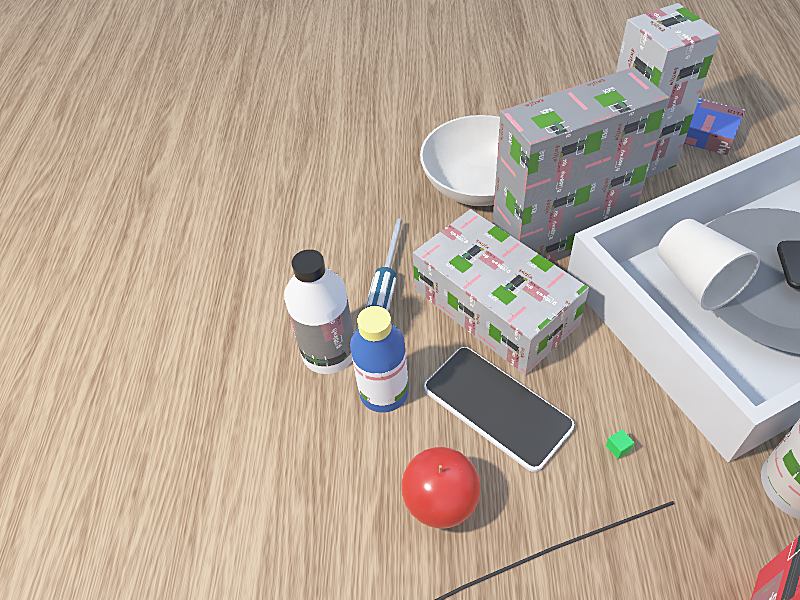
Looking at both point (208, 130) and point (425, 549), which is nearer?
point (425, 549)

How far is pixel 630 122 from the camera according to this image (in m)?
0.696

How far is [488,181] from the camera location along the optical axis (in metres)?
0.909

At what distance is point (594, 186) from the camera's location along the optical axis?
29.48 inches

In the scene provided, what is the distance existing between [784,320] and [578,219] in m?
0.242

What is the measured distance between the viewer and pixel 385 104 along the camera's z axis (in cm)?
102.8

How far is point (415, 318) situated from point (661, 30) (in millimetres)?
418

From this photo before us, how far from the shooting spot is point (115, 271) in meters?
0.853

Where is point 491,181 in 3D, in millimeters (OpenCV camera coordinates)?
(119, -154, 909)

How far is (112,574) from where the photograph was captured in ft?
2.057

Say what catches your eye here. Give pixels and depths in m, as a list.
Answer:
- block (620, 444): 0.659 m
- bottle (379, 361): 0.642 m

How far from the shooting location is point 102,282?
2.766ft

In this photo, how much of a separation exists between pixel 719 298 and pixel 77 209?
79.7 centimetres

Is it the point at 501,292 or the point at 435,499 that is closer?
the point at 435,499

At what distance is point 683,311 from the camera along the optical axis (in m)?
0.767

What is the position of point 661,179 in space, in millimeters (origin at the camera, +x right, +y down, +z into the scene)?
(337, -155, 900)

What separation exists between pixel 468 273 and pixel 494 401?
13.5cm

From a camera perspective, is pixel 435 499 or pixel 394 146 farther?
pixel 394 146
